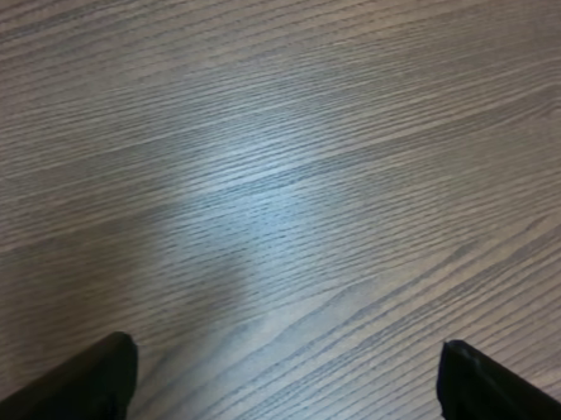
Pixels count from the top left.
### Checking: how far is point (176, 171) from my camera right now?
27.4 centimeters

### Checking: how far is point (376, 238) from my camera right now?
30.1 centimeters

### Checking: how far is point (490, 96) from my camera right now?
32.6 centimeters

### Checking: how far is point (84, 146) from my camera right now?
26.2 centimeters

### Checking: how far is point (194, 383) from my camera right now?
27.1 centimeters

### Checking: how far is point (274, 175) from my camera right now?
28.7 centimeters

